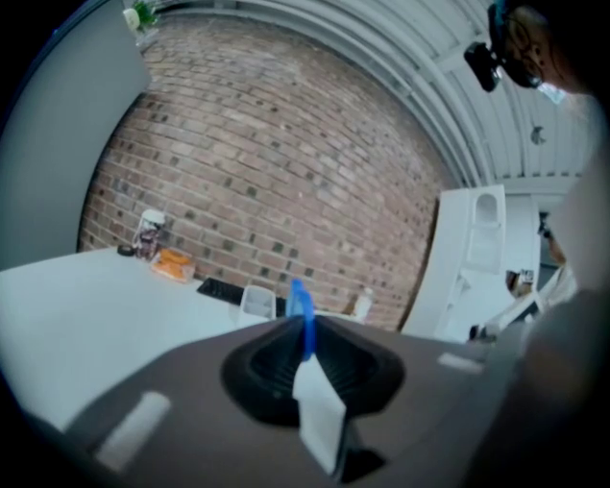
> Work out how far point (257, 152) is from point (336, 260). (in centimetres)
61.0 cm
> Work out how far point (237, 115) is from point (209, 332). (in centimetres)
80.0 cm
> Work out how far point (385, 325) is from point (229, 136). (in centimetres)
146.2 cm
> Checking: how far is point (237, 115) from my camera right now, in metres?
0.476 m
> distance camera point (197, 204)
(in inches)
18.7 in
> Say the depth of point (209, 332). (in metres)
0.277 m
